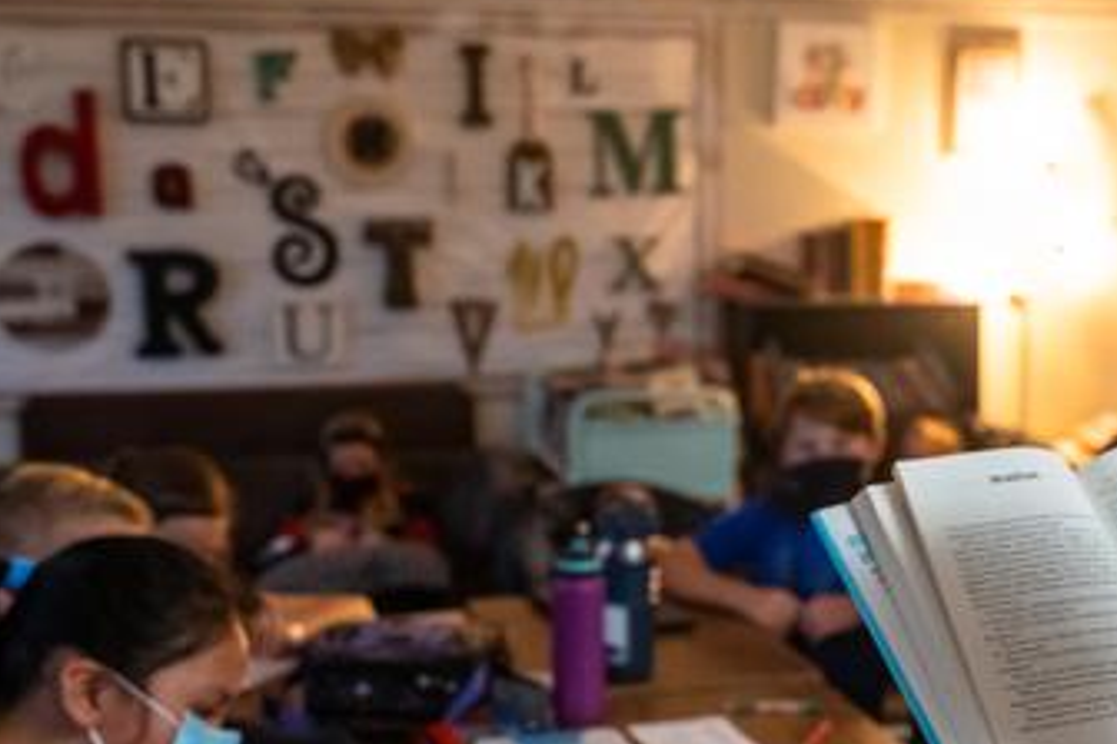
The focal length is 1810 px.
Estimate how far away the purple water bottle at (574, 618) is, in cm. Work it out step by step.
Edges: (579, 531), (583, 728)
True size ≈ 27.0 cm
Apparent size = √((583 - 579)² + (728 - 531)²) = 197 px
Depth = focal length · true size / apparent size = 1810 · 27.0 / 197 = 248.1 cm
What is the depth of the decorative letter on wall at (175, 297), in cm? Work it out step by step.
Edges: (175, 248), (175, 360)
True size ≈ 31.9 cm
Apparent size = 360 - 248 = 112 px
Depth = focal length · true size / apparent size = 1810 · 31.9 / 112 = 515.5 cm
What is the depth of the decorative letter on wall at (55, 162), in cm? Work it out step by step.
Edges: (74, 90), (84, 219)
True size ≈ 36.2 cm
Apparent size = √((84 - 74)² + (219 - 90)²) = 129 px
Depth = focal length · true size / apparent size = 1810 · 36.2 / 129 = 507.9 cm
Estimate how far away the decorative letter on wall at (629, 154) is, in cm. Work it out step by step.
Edges: (591, 153), (681, 153)
True size ≈ 27.1 cm
Apparent size = 681 - 591 = 90 px
Depth = focal length · true size / apparent size = 1810 · 27.1 / 90 = 545.0 cm
